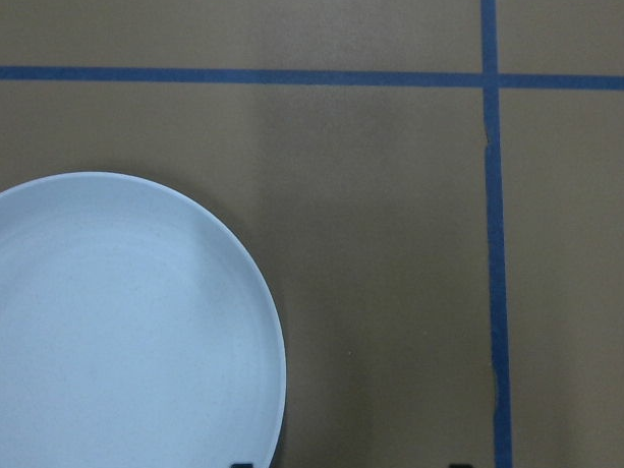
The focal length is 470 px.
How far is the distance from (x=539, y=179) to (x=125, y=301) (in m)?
0.264

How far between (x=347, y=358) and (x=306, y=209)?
94 millimetres

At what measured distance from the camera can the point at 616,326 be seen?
27.7cm

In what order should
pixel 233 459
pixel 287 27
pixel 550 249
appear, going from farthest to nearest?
pixel 287 27 > pixel 550 249 > pixel 233 459

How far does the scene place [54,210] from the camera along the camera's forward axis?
28.2cm

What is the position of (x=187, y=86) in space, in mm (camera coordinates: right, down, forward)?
(-82, -97, 309)

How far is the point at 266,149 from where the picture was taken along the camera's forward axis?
0.987 ft

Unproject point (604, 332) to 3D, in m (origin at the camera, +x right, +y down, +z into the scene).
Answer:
(0.171, 0.058, 0.277)

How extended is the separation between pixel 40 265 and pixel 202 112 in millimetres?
137

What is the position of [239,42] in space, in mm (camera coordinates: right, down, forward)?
(-48, -128, 313)

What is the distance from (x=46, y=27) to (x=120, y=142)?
0.102 m

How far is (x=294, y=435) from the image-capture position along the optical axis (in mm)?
274

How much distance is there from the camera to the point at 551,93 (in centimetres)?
30.1

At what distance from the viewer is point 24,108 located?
0.309m

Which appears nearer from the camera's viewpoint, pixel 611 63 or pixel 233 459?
pixel 233 459

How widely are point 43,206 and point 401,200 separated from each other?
0.216 m

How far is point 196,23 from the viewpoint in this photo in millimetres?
316

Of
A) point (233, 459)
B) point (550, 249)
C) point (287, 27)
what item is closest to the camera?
point (233, 459)

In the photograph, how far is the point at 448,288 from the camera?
0.283 meters

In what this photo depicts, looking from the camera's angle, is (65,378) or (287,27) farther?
(287,27)

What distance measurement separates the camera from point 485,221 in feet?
0.949

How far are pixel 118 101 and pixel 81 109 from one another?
0.081 feet

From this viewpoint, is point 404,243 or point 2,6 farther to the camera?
point 2,6
